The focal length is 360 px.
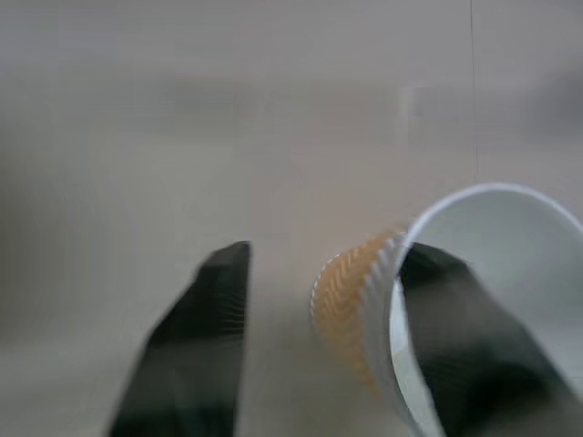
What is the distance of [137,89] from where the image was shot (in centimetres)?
14.4

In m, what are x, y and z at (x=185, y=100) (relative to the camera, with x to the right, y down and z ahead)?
(-0.043, -0.050, 0.151)

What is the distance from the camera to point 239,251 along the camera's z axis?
8.9cm

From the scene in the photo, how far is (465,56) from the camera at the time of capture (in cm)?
22.1

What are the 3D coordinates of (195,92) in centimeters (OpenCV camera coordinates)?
(-3.9, -5.4, 15.3)

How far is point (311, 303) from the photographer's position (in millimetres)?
169

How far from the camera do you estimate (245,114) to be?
16.2 centimetres

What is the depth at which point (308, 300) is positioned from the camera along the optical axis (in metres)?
0.169

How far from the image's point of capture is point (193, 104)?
15.3cm

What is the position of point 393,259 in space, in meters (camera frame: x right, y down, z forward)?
(0.027, 0.010, 0.090)

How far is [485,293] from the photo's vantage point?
2.92 inches

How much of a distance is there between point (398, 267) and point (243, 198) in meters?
0.089

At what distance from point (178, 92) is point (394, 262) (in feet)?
0.374

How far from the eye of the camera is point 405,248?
0.290 ft
